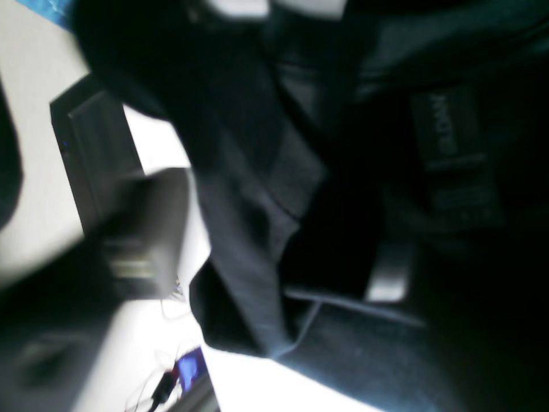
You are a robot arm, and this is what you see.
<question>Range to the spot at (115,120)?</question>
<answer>About 24.6 inches.</answer>
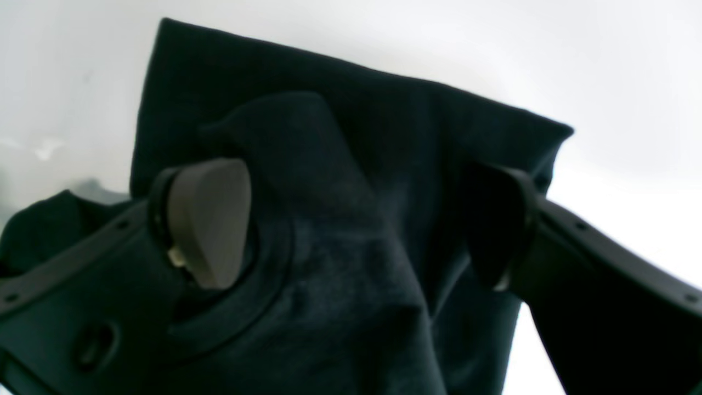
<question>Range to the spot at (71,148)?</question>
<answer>About 9.0 inches.</answer>
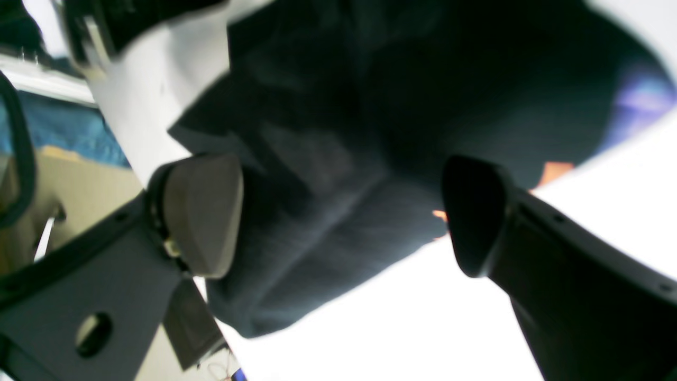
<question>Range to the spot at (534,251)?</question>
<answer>About 2.5 inches.</answer>
